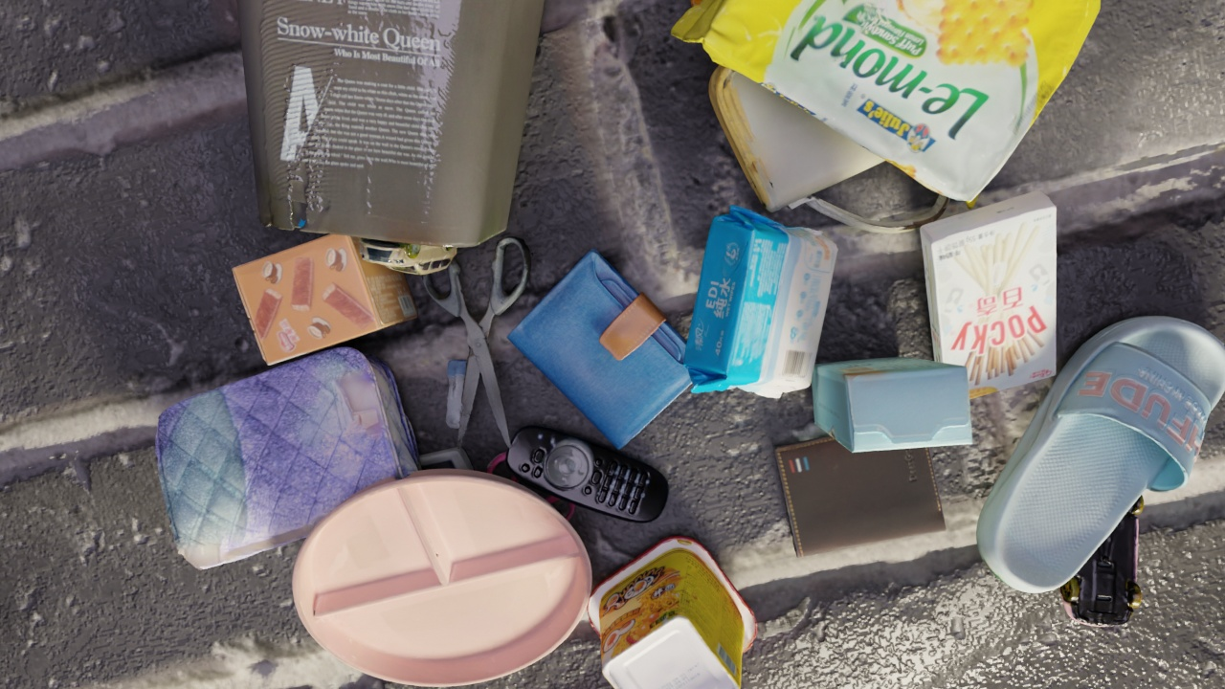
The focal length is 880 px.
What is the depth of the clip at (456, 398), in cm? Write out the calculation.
Edges: (457, 359), (452, 428)
Physical size across the view ~ 5.7 cm
Apparent size = sqrt((457 - 452)**2 + (428 - 359)**2) = 69 px
Depth = focal length * physical size / apparent size = 880 * 5.7 / 69 = 72.7 cm
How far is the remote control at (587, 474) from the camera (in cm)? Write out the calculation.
Edges: (508, 448), (666, 501)
Physical size across the view ~ 13.6 cm
Apparent size = sqrt((666 - 508)**2 + (501 - 448)**2) = 167 px
Depth = focal length * physical size / apparent size = 880 * 13.6 / 167 = 71.7 cm
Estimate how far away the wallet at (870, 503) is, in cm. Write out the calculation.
Edges: (784, 502), (933, 474)
Physical size across the view ~ 12.2 cm
Apparent size = sqrt((933 - 784)**2 + (502 - 474)**2) = 152 px
Depth = focal length * physical size / apparent size = 880 * 12.2 / 152 = 70.6 cm
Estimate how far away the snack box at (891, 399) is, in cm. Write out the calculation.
Edges: (813, 409), (970, 398)
Physical size across the view ~ 11.1 cm
Apparent size = sqrt((970 - 813)**2 + (409 - 398)**2) = 157 px
Depth = focal length * physical size / apparent size = 880 * 11.1 / 157 = 62.2 cm
